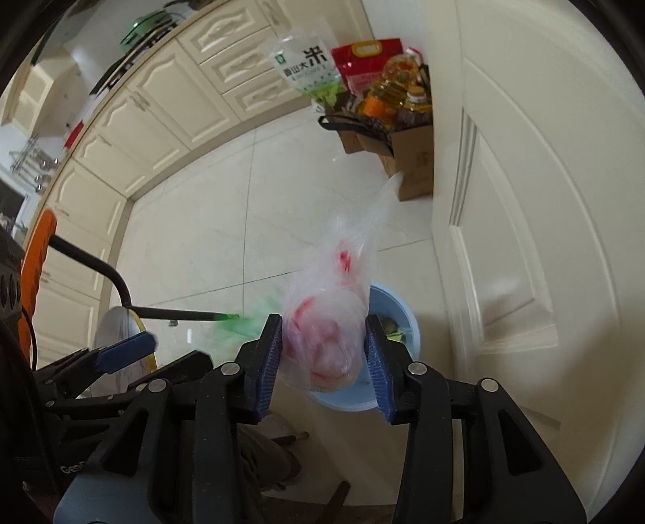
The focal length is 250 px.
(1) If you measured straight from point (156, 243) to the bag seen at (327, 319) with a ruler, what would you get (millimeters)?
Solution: ~1530 mm
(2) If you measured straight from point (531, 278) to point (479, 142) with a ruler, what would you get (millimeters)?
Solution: ~164 mm
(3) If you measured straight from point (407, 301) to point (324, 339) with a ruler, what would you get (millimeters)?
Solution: ~627 mm
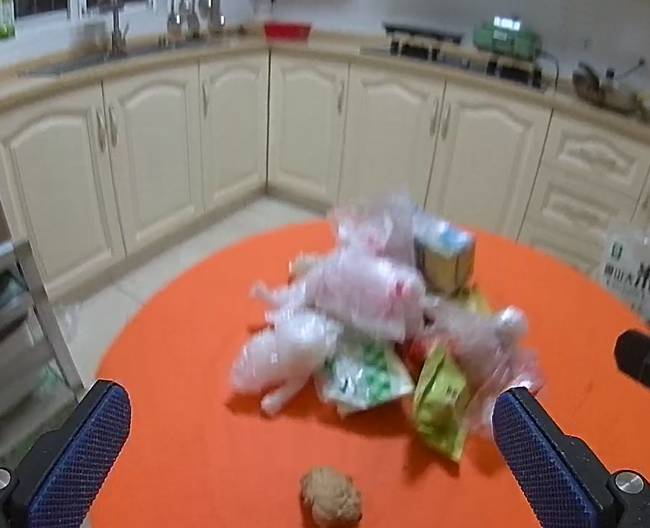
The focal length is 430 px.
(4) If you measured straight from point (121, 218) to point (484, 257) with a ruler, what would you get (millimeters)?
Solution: ~1239 mm
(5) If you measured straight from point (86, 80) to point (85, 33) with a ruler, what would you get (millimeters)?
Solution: ~584 mm
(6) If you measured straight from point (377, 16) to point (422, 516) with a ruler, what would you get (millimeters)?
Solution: ~2408 mm
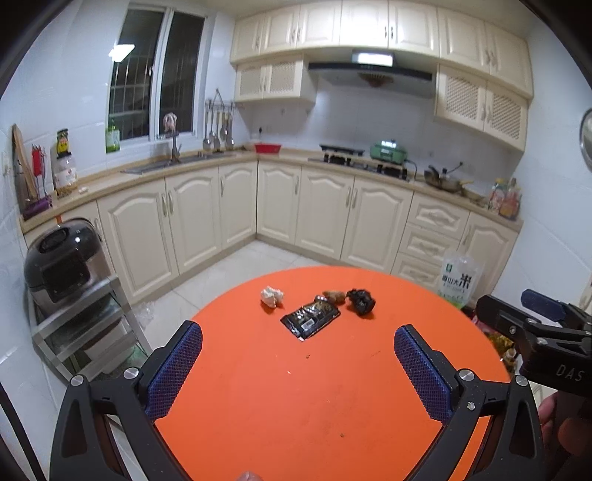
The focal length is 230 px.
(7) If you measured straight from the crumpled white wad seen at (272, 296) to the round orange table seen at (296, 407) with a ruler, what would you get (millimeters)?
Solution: ~198 mm
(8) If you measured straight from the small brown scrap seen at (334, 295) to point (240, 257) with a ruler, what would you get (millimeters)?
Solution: ~1654 mm
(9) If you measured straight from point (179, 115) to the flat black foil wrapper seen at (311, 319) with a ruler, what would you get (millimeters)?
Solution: ~2196 mm
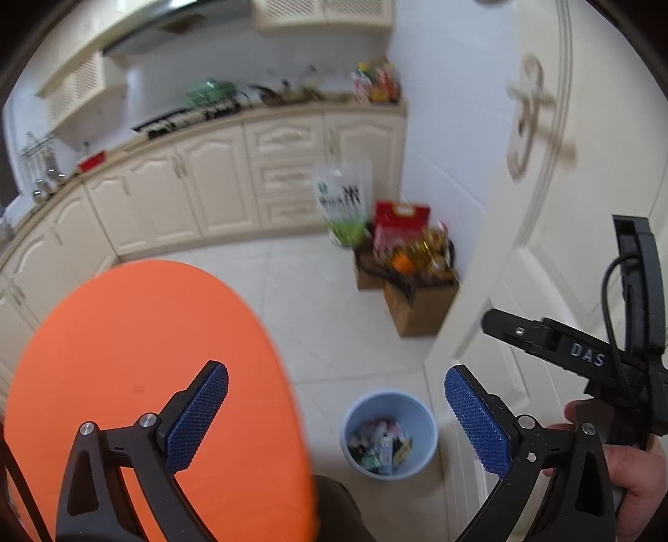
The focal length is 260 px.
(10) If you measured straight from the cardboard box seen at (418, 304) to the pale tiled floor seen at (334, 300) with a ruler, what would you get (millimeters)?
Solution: ~448 mm
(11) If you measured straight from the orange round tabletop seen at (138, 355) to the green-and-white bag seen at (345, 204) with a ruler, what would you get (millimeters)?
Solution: ~1308 mm
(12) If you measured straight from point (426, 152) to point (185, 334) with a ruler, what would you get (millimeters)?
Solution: ~1171 mm
